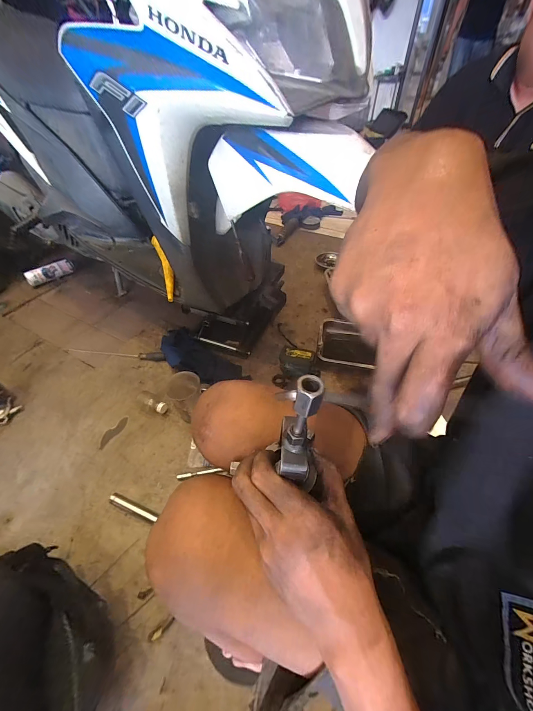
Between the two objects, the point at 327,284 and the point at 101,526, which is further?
the point at 327,284

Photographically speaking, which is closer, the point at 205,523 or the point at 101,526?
the point at 205,523

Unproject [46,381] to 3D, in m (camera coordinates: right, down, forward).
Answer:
(-0.761, 0.088, 0.972)

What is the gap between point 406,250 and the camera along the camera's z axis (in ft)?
0.42

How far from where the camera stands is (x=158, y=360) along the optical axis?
1000 mm

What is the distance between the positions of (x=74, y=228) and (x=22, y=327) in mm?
562

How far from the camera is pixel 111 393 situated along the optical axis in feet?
3.00

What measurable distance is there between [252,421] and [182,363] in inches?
27.19

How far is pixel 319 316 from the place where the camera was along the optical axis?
114.9 centimetres

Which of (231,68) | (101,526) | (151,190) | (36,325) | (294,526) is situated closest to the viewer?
(294,526)

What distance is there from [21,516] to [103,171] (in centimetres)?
97.5

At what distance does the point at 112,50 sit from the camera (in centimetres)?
39.9

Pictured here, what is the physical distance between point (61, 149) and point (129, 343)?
0.62 meters

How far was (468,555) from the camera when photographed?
10.34 inches

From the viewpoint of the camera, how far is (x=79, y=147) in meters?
0.84

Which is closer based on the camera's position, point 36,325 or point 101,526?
point 101,526

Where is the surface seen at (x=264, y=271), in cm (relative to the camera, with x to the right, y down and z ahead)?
(-0.7, -31.8, 105.8)

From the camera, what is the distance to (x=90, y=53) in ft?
1.37

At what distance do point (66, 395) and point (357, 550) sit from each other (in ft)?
3.34

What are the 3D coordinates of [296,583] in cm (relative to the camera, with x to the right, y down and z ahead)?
(2.1, 16.1, 19.8)

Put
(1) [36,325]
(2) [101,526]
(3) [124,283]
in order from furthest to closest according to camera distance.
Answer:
1. (3) [124,283]
2. (1) [36,325]
3. (2) [101,526]

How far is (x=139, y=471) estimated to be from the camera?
2.388ft

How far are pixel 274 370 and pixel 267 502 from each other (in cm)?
74.2
